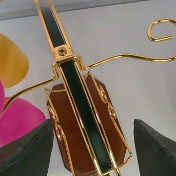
the surface at (110,171) depth:
17.3 centimetres
deeper object, the surface at (19,72) vs the surface at (56,122):
the surface at (56,122)
the surface at (155,114) depth:
44.6 centimetres
